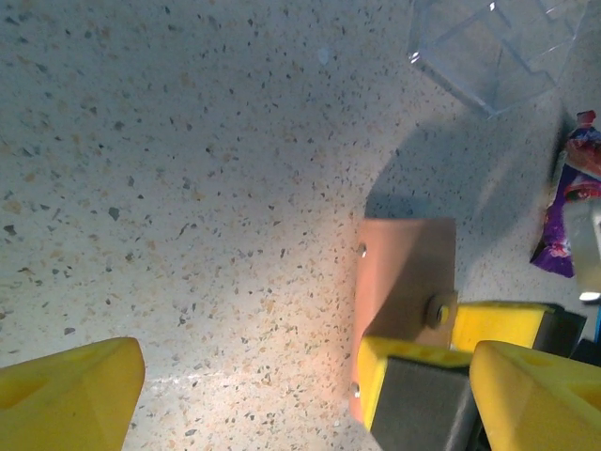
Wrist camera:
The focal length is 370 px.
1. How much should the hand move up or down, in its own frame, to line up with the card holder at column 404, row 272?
3.4 centimetres down
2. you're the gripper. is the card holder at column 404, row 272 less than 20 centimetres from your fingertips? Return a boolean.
True
